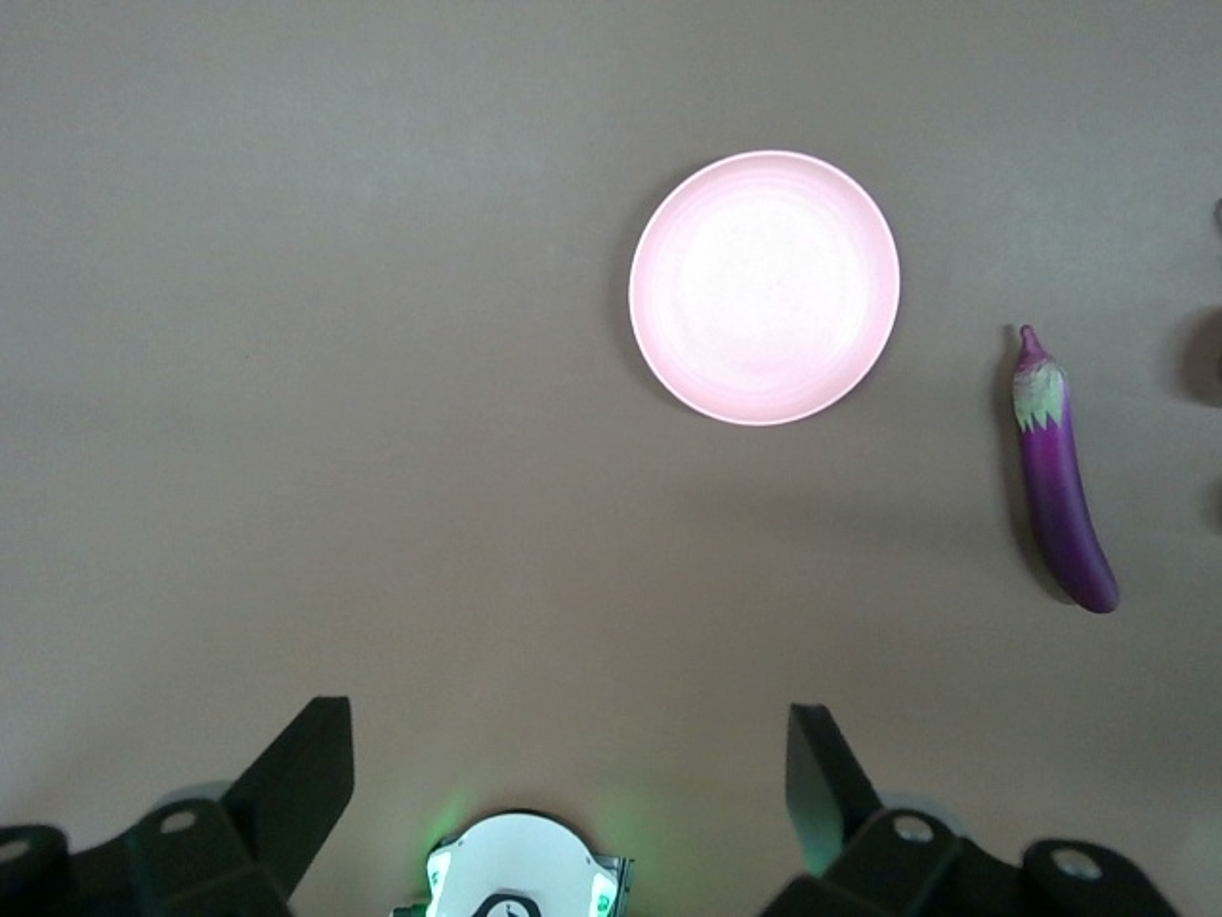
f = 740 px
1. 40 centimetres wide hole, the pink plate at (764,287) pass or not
Yes
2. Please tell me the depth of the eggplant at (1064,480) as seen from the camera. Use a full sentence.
Relative to the camera, the eggplant at (1064,480) sits at a depth of 566 millimetres.
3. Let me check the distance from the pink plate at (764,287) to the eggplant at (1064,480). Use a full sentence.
The pink plate at (764,287) and the eggplant at (1064,480) are 275 millimetres apart.
